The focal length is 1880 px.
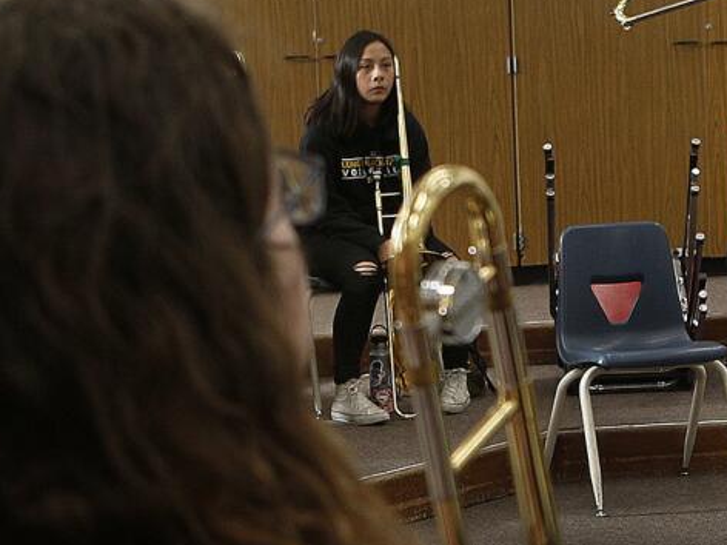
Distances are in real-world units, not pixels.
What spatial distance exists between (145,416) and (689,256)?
224 inches

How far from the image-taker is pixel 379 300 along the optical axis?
6.66 meters

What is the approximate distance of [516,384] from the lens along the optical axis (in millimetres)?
1297

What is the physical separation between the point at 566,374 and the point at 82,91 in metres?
4.51

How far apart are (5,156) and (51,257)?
0.14 feet

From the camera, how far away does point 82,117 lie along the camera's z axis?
0.71m

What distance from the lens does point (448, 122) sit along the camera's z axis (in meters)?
8.05

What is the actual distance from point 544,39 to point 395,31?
639 millimetres

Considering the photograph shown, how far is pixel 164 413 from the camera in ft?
2.33

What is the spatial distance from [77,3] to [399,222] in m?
0.52

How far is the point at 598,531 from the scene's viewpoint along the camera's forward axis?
16.1 ft

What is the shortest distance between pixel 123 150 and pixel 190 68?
0.15 ft

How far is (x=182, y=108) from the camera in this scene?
2.37 ft

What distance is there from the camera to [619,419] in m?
5.86

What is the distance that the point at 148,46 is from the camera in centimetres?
73

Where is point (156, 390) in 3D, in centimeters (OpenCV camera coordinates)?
(-8, 4, 71)

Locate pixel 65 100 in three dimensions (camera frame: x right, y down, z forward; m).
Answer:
(-0.11, -0.07, 0.71)

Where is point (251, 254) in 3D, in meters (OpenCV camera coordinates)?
(-0.04, -0.01, 0.74)
